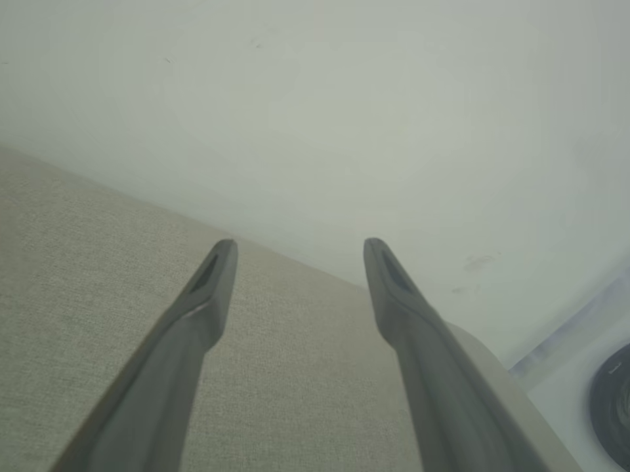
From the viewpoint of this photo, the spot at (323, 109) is 572 mm away.
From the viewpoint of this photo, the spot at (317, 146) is 603 mm away.
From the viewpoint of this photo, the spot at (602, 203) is 841 mm away.
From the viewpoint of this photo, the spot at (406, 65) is 563 mm away.
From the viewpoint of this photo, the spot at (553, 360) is 1133 mm away.
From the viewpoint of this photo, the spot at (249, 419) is 253 mm away.
